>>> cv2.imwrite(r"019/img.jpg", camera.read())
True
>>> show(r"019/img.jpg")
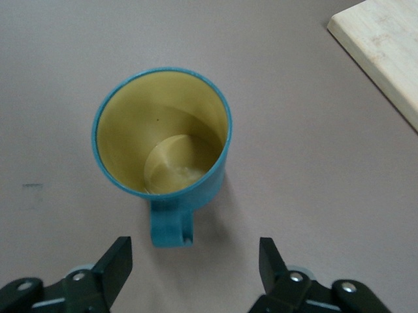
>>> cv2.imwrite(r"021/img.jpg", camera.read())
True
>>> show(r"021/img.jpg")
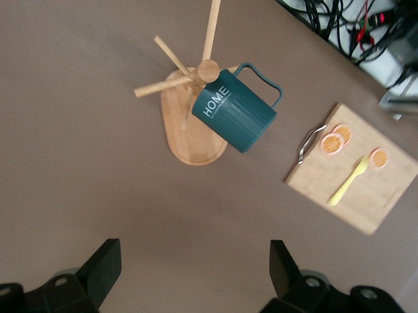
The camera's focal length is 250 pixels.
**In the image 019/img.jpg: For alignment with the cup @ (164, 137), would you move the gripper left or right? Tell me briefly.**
Going by the photo, left.

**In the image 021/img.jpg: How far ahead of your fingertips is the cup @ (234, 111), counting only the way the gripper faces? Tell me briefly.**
6.8 inches in the pointing direction.

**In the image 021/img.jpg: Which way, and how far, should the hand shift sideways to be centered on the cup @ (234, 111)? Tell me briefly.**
1.6 inches right, more or less.

